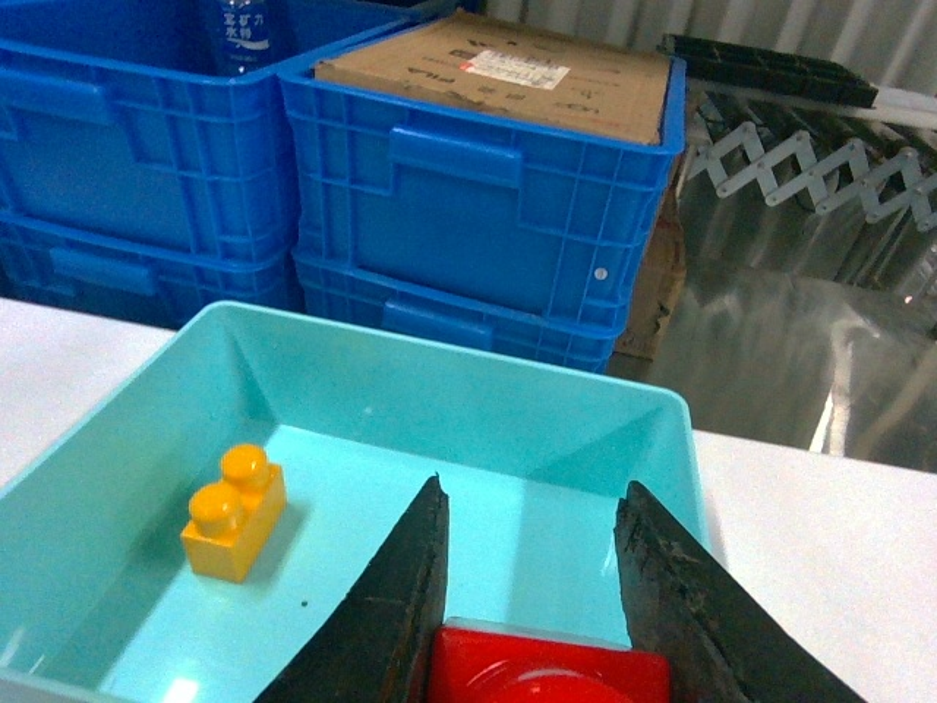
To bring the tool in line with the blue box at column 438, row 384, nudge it left.
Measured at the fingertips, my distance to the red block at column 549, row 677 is 3.4 cm.
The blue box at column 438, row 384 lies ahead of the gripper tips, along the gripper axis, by 25.5 cm.
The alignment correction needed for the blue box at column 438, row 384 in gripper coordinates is 3.8 cm to the left and 13.7 cm down.
